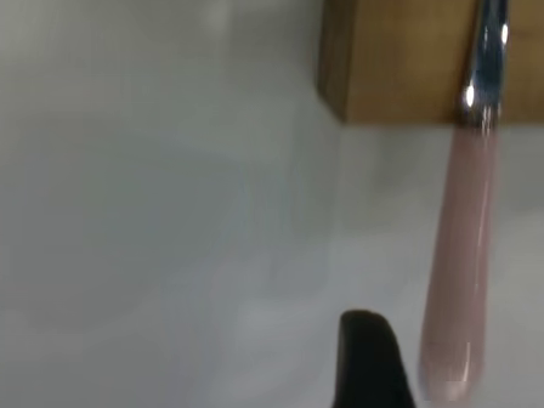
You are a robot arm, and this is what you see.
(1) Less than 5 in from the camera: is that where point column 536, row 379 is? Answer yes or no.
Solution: No
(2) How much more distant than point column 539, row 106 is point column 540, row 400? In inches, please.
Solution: 3.0 in
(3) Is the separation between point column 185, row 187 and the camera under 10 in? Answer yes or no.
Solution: Yes
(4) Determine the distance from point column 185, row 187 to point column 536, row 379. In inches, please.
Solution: 5.1 in
